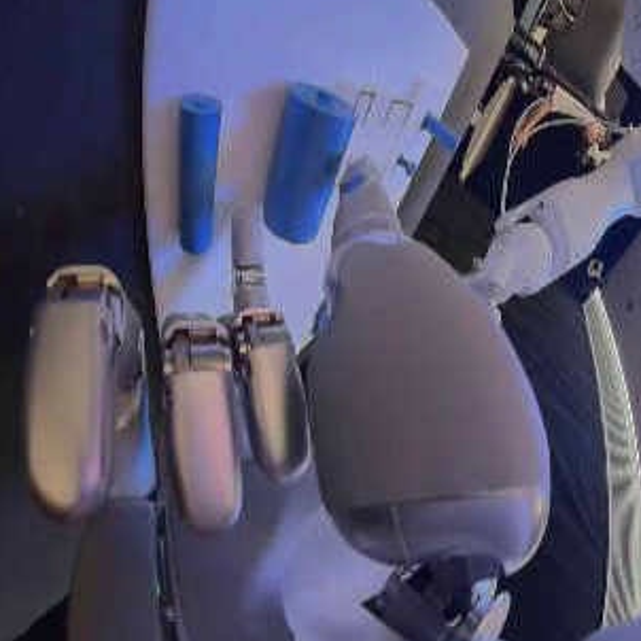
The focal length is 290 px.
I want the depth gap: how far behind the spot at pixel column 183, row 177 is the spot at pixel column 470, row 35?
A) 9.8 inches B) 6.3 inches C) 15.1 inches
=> B
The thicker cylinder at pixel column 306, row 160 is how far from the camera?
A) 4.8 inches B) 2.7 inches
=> A
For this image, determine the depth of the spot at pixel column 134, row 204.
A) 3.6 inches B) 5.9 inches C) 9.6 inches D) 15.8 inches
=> A
